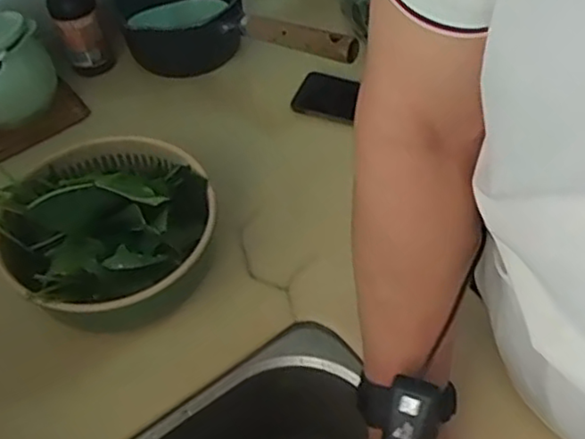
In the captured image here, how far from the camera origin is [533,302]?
0.38m

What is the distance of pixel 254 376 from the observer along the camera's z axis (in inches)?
24.34

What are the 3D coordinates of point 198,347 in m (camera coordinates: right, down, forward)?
(-0.089, 0.122, 0.619)

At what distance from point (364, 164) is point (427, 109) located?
0.170ft

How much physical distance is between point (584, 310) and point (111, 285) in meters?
0.39

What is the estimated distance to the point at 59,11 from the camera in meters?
0.79

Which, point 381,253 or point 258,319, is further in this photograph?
point 258,319

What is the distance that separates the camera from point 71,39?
31.76 inches

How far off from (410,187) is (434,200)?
1.9 centimetres

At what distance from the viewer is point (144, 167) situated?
69.7 cm

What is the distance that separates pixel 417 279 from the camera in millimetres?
430

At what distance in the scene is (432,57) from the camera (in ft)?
1.20

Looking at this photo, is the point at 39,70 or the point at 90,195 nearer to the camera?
the point at 90,195

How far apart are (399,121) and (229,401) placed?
0.34 meters

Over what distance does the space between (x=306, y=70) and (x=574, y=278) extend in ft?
1.79

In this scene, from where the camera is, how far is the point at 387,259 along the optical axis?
430mm

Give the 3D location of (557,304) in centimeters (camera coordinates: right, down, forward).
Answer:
(15.4, 4.9, 36.7)

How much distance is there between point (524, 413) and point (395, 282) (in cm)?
21.0

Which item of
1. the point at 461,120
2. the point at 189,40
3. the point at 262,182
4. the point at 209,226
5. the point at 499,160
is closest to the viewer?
the point at 499,160

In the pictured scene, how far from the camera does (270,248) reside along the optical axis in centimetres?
68.1

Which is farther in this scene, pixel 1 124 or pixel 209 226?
pixel 1 124

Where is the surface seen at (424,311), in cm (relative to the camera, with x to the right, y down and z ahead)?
(8.9, 6.3, 43.5)

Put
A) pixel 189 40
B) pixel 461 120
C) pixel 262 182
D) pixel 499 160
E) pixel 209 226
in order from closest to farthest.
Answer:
pixel 499 160
pixel 461 120
pixel 209 226
pixel 262 182
pixel 189 40
